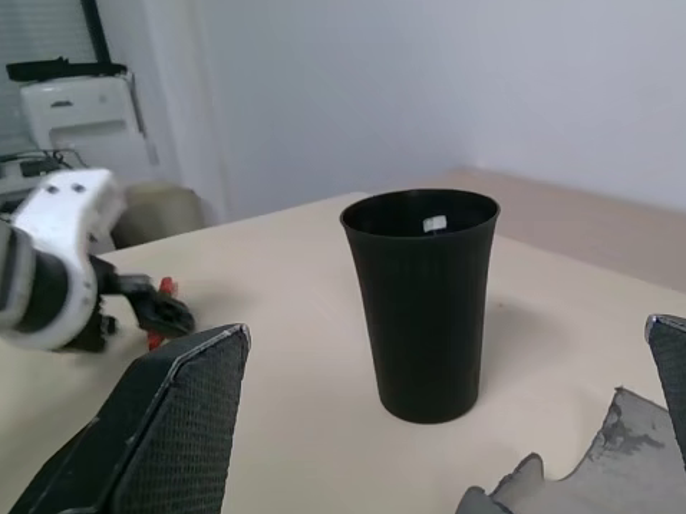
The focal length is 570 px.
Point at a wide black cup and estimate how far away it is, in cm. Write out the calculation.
Position in the image: (426, 369)
Opposite edges: (420, 190), (420, 422)
Size in the image = 422 - 190 = 232 px
Real size ≈ 13.3 cm
Depth = focal length · real size / size in the image = 570 · 13.3 / 232 = 32.7 cm
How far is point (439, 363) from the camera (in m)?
0.299
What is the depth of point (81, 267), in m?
0.341
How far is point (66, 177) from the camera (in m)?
0.388
